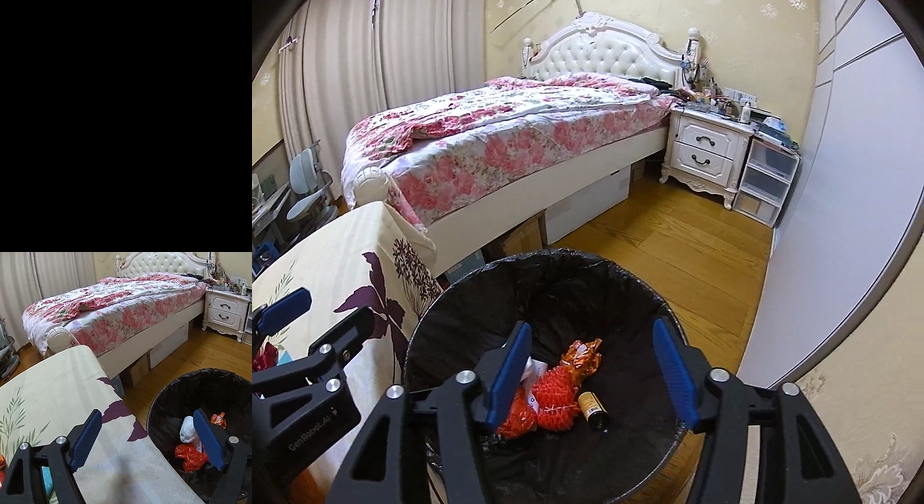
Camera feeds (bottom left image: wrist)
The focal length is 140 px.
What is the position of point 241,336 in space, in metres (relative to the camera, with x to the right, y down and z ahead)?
(1.313, -0.481, 1.198)

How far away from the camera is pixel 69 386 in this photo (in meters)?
0.219

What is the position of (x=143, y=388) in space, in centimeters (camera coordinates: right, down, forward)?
(12.3, 7.8, 104.1)

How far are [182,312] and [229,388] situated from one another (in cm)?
103.0

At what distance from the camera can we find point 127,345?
783 mm

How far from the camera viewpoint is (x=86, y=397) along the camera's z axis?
0.196 m

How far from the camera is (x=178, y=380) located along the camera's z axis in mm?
272

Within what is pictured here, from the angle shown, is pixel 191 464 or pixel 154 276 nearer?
pixel 191 464

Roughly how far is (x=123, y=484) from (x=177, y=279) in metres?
1.646

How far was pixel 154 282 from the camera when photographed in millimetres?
1191

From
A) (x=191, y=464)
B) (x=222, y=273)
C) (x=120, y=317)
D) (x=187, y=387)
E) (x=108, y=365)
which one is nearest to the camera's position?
(x=191, y=464)

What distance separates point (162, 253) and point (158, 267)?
0.891 feet

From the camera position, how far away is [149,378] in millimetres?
1100

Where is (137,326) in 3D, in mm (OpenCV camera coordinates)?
(56, -286, 764)

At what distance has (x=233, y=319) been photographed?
3.786 ft

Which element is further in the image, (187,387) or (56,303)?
(56,303)

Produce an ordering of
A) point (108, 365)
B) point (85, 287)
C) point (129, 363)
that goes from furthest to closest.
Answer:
point (85, 287), point (129, 363), point (108, 365)

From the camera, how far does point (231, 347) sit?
1.214m

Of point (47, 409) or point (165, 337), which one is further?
point (165, 337)

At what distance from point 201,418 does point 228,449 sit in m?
0.036

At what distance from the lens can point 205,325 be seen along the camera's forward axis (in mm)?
1486

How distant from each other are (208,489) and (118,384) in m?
0.802

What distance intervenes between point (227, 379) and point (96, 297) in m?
0.791
